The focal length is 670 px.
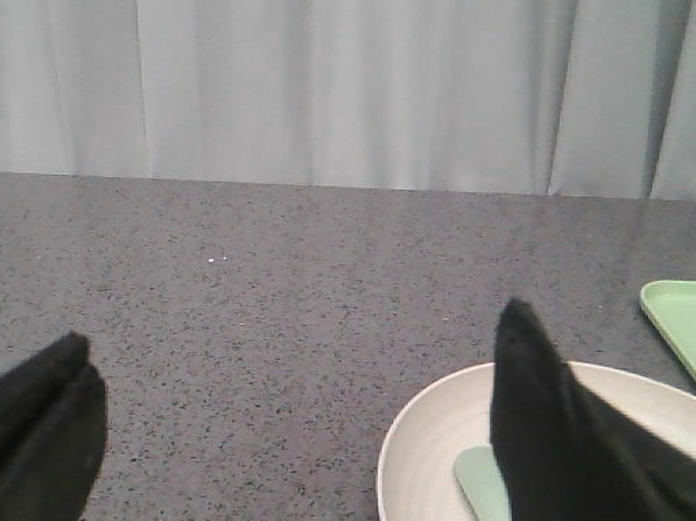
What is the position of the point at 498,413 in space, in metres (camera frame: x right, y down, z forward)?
(0.025, 0.025, 0.113)

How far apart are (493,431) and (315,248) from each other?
0.506m

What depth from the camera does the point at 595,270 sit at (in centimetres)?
60.6

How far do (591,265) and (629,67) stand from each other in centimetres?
22.5

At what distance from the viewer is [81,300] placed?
51.9 centimetres

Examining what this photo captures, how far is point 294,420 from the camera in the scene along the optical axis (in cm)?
41.4

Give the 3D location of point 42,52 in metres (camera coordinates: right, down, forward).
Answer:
(-0.320, -0.218, 0.685)

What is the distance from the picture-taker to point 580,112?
714 millimetres

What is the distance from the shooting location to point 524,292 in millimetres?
566

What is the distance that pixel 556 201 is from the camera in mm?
744

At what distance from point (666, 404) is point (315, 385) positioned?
21.0 centimetres

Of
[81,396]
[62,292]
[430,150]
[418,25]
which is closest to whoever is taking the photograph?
[81,396]

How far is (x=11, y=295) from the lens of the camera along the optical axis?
1.713 feet

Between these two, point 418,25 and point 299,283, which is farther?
point 418,25

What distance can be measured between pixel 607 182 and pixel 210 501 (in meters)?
0.577

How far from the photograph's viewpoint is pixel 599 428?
3.33 inches

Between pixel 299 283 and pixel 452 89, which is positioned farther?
pixel 452 89

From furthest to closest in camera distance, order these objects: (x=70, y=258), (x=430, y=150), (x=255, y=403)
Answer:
(x=430, y=150), (x=70, y=258), (x=255, y=403)

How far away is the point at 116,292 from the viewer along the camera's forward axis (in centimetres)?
53.4

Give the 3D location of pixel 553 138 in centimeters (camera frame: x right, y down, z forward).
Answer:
(22.2, -13.3, 73.6)

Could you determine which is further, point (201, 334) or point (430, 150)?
point (430, 150)

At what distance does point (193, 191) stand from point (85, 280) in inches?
8.07

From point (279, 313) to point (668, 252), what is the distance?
1.229 feet
